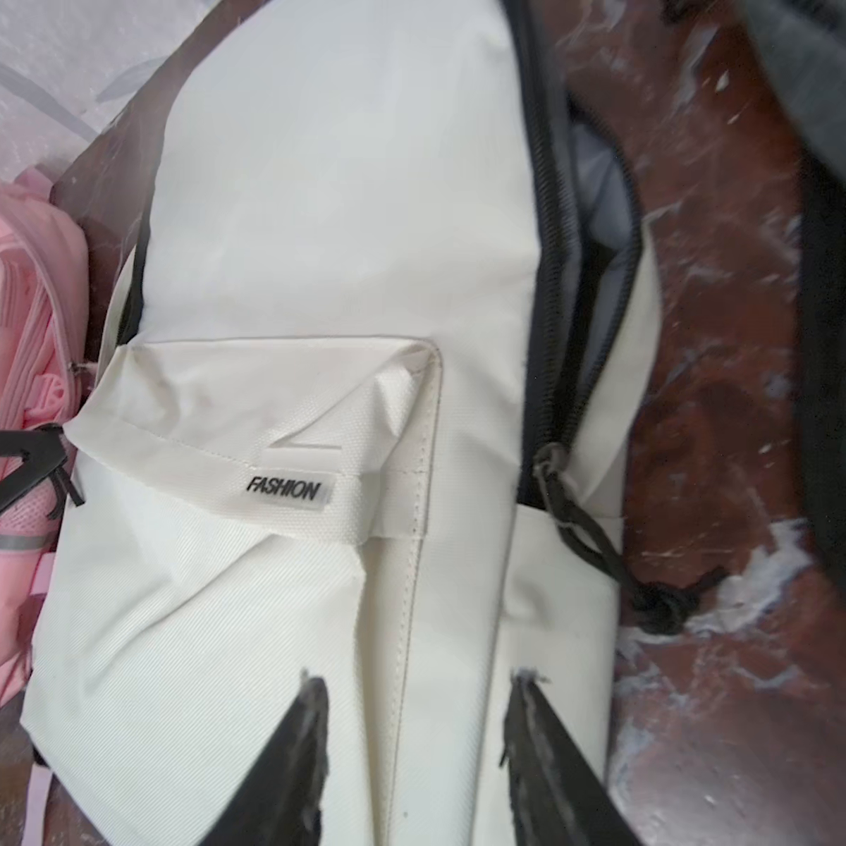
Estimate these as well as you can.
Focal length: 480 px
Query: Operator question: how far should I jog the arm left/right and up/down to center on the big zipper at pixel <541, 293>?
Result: Right: 40 mm, then up: 54 mm.
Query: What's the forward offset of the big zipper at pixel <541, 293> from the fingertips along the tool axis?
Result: 97 mm.
